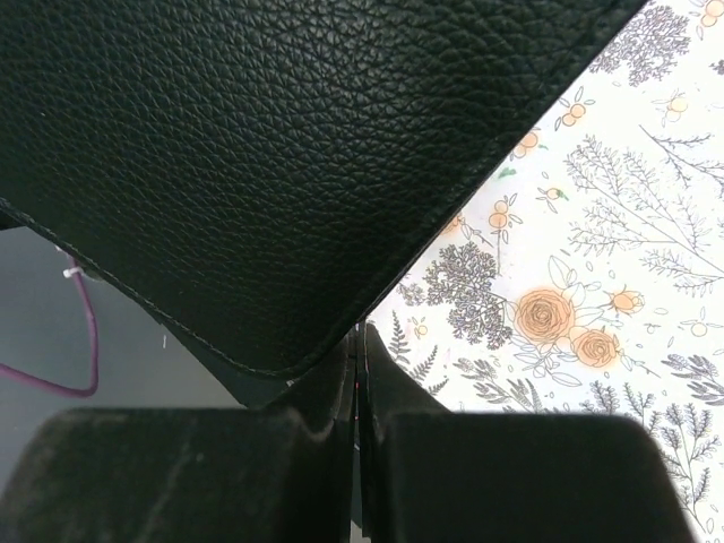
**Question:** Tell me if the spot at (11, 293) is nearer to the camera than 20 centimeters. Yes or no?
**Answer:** no

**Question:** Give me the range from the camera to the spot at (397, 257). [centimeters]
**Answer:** approximately 8.7 centimeters

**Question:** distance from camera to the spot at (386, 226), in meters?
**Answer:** approximately 0.084 meters

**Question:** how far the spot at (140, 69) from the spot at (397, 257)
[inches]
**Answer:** approximately 2.3 inches

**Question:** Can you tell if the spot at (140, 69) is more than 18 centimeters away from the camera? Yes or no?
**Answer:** no

